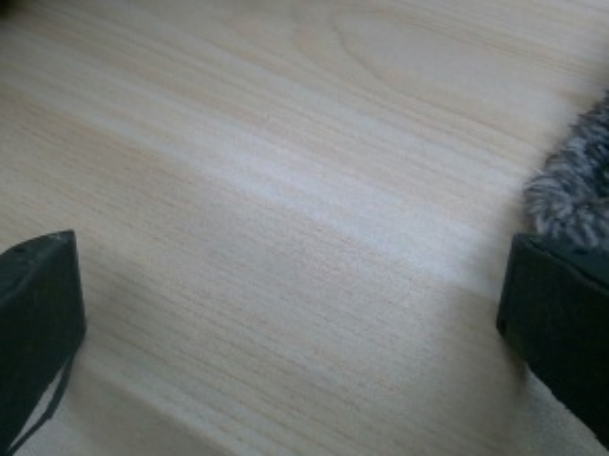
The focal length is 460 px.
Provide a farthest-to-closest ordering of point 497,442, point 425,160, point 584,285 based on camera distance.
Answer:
point 425,160 > point 497,442 > point 584,285

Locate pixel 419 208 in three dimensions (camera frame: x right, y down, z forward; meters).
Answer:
(0.027, -0.005, 0.116)

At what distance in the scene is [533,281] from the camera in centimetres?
8.1

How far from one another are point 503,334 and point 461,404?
17mm

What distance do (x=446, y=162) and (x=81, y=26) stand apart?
11.5 cm

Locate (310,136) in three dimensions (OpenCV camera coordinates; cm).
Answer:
(0.1, -2.4, 12.3)

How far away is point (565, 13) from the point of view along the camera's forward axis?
0.507 ft

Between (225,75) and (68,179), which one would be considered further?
(225,75)

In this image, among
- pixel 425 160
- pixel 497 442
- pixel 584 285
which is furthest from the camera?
pixel 425 160

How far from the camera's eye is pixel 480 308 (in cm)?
10.6

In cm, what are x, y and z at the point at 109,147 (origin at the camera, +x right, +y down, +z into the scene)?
(-5.1, -2.1, 11.5)

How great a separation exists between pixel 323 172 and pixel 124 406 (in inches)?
2.77

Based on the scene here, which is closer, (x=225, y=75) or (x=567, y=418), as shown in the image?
(x=567, y=418)

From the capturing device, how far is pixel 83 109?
0.12m

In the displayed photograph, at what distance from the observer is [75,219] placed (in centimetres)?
10.5

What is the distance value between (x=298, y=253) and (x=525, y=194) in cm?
5.7

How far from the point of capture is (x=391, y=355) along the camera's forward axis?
99 millimetres

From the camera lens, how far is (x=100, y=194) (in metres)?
0.11

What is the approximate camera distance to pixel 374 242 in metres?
0.11

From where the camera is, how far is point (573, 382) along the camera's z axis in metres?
0.08

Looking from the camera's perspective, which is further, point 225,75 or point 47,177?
point 225,75

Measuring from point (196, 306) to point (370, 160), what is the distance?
5.8 cm

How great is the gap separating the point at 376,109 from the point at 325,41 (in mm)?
29
